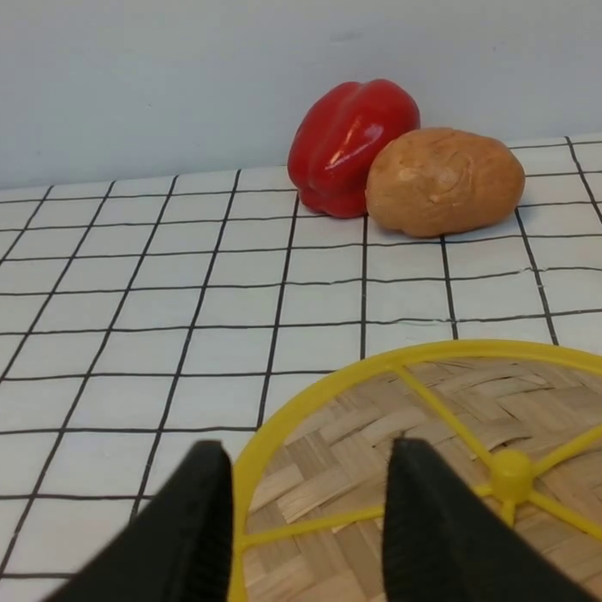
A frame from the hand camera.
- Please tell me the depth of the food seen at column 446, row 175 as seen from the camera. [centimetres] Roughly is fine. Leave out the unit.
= 42
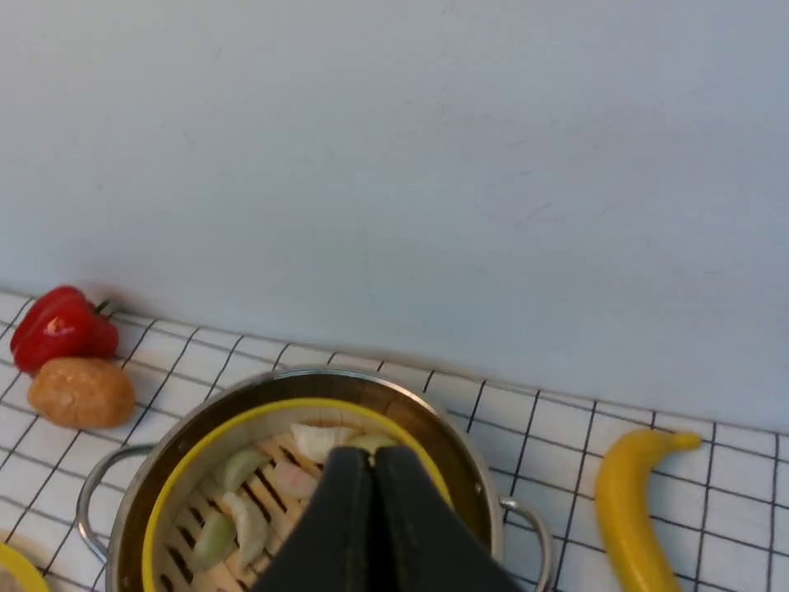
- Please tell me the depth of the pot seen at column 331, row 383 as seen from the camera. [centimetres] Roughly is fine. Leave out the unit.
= 61
